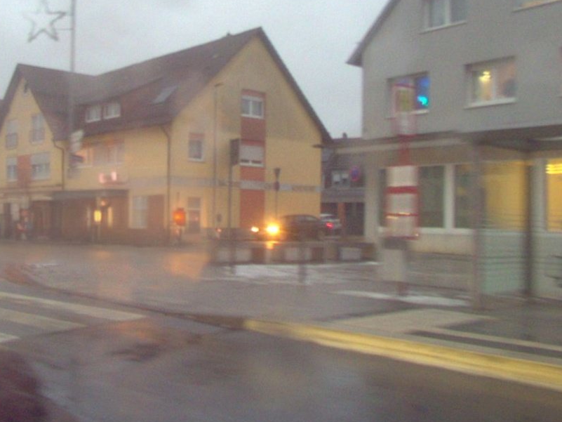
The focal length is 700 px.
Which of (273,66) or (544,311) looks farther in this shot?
(273,66)

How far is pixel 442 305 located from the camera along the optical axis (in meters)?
9.60

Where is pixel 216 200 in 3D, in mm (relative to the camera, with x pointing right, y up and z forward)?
(-3686, 556, 39229)

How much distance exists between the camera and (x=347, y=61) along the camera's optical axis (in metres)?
29.6

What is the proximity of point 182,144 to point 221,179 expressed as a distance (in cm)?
335

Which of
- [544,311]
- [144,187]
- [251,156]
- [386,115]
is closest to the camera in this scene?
[544,311]

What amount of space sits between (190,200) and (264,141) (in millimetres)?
6792

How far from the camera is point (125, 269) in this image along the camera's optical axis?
13.8m

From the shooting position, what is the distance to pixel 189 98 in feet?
124

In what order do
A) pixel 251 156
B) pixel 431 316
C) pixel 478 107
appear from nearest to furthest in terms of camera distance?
pixel 431 316
pixel 478 107
pixel 251 156

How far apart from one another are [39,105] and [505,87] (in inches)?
1339

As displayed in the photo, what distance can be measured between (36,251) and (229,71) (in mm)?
17130

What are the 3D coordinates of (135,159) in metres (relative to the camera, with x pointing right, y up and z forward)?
(-8.28, 2.83, 39.16)

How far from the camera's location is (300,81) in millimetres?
43327

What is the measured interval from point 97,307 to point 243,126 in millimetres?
31960

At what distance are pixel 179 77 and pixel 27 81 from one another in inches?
542

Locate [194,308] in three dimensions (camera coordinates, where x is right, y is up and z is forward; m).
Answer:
(-1.18, -1.28, 9.46)

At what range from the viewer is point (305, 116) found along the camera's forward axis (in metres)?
44.8

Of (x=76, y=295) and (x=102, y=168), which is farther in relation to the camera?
(x=102, y=168)

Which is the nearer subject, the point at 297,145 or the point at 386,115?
the point at 386,115

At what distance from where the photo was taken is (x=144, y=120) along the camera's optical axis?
124 ft

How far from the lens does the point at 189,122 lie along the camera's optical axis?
37875 millimetres

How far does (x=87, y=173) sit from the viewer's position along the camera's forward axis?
141 ft
